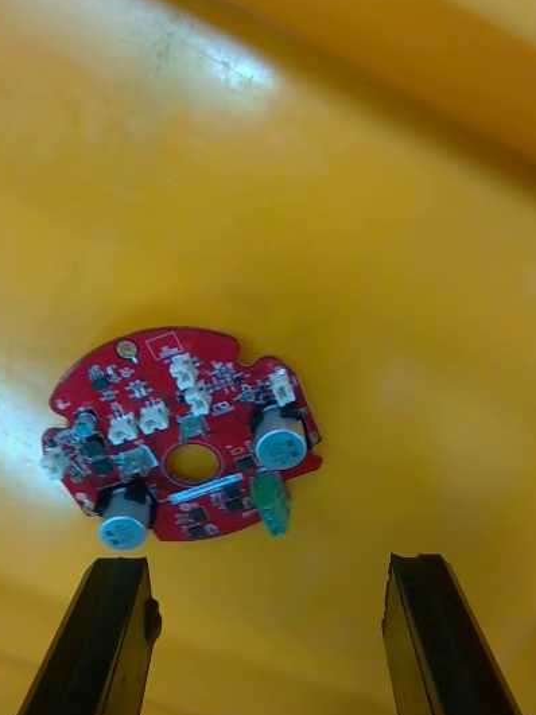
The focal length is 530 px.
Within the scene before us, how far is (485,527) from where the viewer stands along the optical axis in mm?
209

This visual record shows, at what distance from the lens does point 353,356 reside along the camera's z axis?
0.182 metres

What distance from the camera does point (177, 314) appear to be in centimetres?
17.6

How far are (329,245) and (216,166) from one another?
43 millimetres

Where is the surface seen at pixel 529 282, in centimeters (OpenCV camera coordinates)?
(8.7, -2.5, 17.4)

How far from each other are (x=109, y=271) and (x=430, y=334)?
10.9cm

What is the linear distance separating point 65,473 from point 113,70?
132 mm

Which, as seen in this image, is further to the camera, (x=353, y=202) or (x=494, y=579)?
(x=494, y=579)

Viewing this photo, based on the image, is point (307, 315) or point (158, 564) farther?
point (158, 564)

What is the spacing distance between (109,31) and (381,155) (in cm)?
8.7

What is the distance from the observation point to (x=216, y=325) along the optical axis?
0.583 ft

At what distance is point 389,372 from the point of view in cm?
18.5

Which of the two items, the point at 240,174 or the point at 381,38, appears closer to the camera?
the point at 381,38

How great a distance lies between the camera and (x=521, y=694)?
225mm

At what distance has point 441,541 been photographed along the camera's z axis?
8.34 inches

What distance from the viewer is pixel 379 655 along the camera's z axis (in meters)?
0.232

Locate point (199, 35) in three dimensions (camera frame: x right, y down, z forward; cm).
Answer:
(-2.0, -9.2, 14.5)

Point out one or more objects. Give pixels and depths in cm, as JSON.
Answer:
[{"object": "round red circuit board", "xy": [183, 436], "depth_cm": 18.3}]
